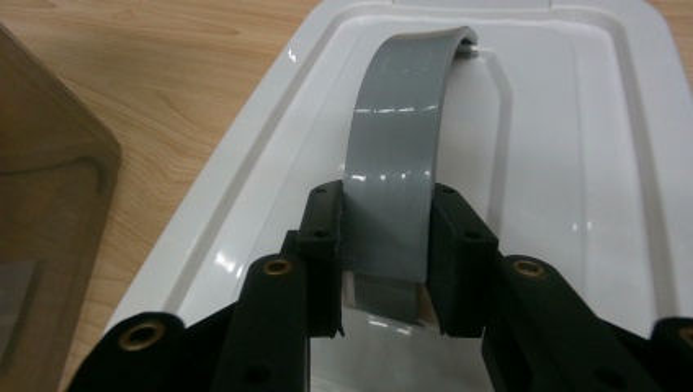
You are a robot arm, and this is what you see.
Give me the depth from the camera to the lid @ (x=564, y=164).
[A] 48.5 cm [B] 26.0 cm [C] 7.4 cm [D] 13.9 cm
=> [D] 13.9 cm
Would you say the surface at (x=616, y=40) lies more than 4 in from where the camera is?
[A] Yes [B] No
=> [A] Yes
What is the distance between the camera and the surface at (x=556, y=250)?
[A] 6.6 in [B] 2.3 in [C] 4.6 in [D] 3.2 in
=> [C] 4.6 in
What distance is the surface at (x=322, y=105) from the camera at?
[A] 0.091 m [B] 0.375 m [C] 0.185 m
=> [C] 0.185 m
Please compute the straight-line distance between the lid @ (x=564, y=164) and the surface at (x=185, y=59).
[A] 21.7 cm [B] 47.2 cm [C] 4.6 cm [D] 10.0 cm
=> [A] 21.7 cm
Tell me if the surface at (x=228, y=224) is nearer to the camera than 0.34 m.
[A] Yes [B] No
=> [A] Yes
